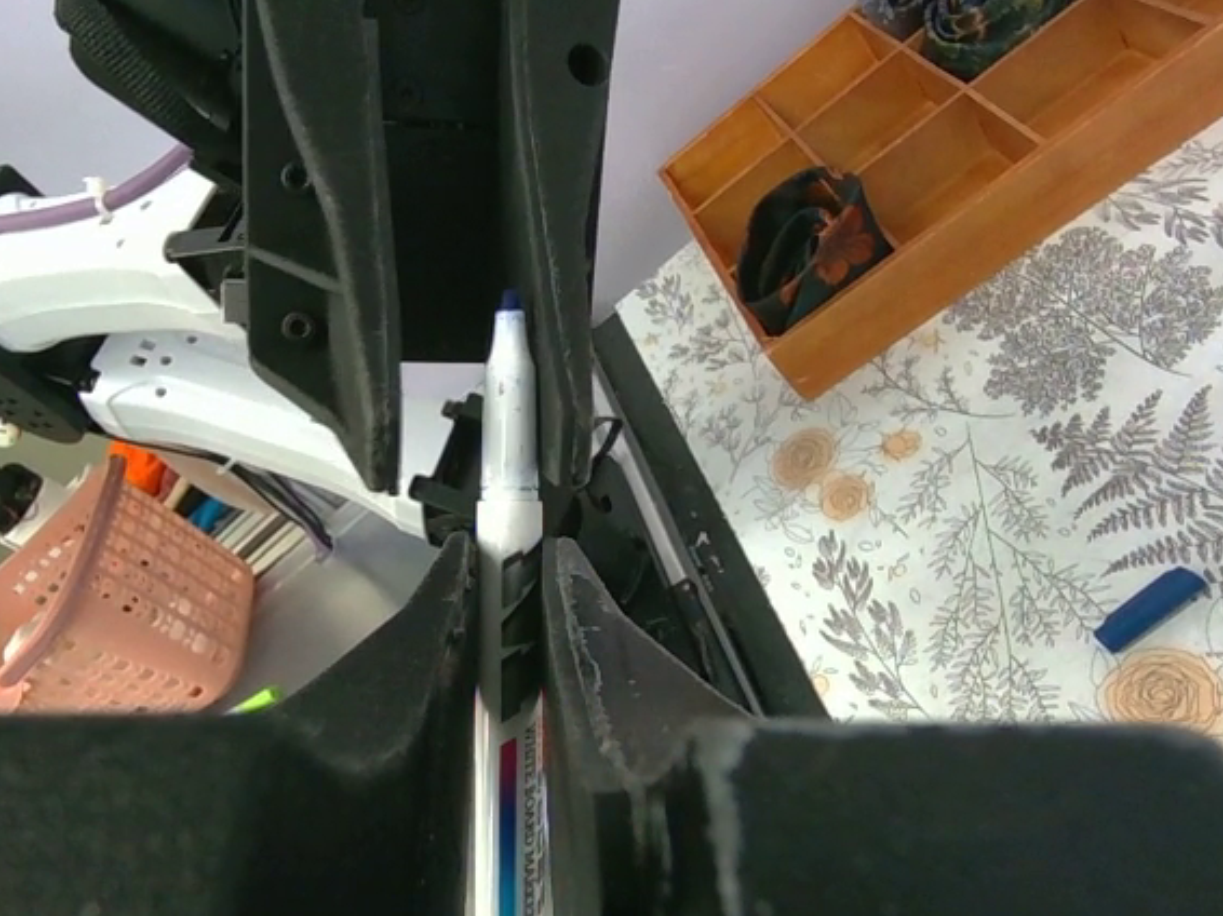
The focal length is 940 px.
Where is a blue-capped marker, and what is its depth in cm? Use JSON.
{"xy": [1176, 588], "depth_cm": 35.1}
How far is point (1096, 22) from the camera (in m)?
0.502
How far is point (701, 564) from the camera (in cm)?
53.3
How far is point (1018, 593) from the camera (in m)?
0.396
